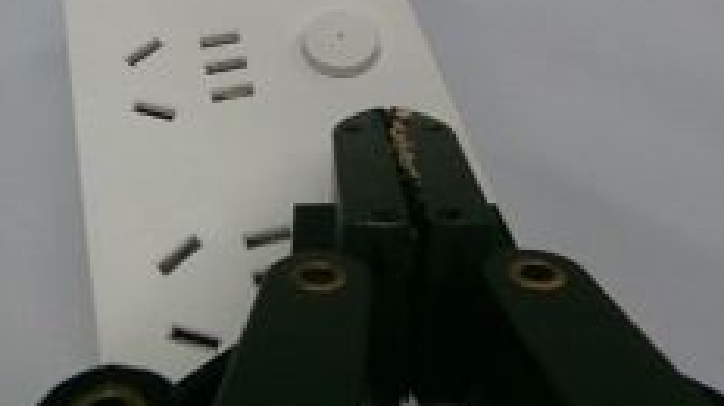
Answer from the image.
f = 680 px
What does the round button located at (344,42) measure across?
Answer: Around 0.6in.
